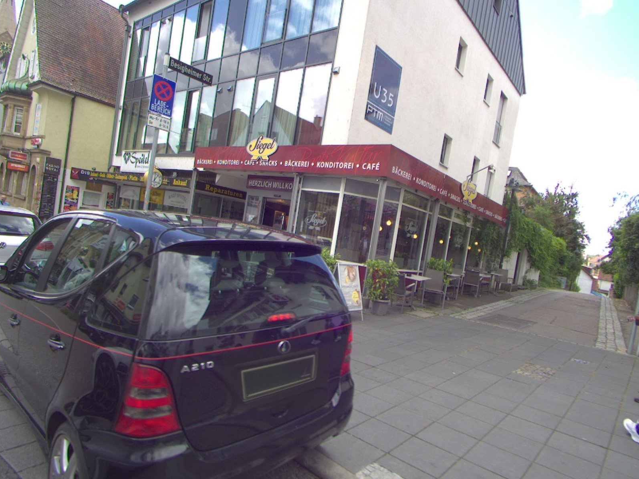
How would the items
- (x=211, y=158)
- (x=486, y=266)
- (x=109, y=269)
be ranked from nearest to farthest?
(x=109, y=269) → (x=211, y=158) → (x=486, y=266)

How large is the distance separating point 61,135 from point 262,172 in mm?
15231

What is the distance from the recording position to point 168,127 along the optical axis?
7248mm

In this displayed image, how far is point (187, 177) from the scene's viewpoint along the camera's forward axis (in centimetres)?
1741

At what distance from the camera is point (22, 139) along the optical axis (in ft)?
74.0

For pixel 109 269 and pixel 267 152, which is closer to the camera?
pixel 109 269

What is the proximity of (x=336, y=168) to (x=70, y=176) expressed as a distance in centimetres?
1827

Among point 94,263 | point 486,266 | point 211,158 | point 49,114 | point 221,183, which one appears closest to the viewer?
point 94,263

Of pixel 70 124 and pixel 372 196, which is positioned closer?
pixel 372 196

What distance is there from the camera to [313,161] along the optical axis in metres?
10.4

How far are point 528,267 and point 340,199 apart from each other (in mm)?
13917

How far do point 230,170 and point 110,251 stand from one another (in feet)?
36.5

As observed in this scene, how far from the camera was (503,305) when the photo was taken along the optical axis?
12.6m

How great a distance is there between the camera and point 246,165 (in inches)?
480

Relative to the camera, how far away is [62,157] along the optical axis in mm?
21279

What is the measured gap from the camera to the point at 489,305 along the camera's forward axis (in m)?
12.0

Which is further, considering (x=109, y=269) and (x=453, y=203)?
(x=453, y=203)

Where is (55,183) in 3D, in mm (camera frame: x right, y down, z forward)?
(-13753, -2826, 20985)

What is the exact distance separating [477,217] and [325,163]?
691cm

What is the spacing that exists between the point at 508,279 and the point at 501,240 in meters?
1.69

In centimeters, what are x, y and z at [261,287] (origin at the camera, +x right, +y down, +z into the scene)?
(-46, 36, 311)

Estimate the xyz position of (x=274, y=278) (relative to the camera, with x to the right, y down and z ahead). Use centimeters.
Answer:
(-29, 24, 254)

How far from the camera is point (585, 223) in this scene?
3961 cm
